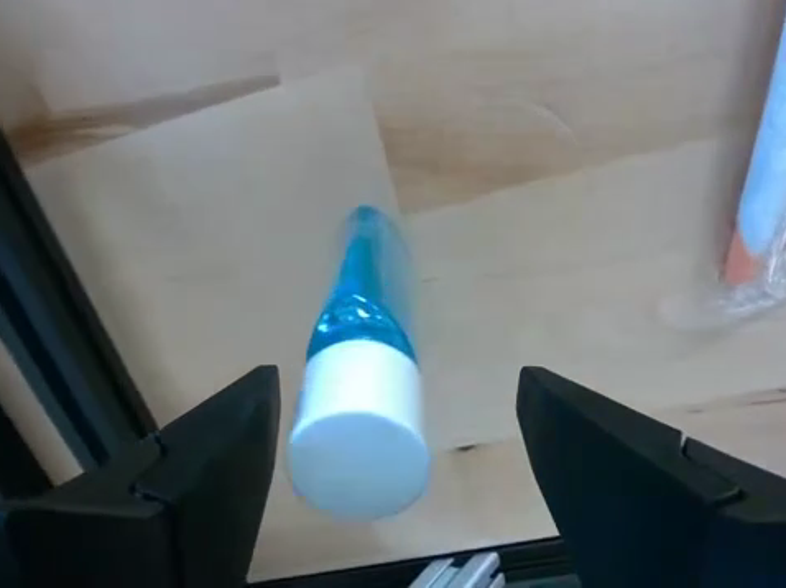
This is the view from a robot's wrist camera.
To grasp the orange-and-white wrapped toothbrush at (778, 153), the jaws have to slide right.
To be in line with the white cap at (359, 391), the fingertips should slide 0.8 centimetres left.
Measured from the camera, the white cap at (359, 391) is 8.4 centimetres away.
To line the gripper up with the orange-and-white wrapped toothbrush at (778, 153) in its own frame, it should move 10.1 centimetres right and 4.4 centimetres up.
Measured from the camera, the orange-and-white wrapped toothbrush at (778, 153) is 13.6 centimetres away.
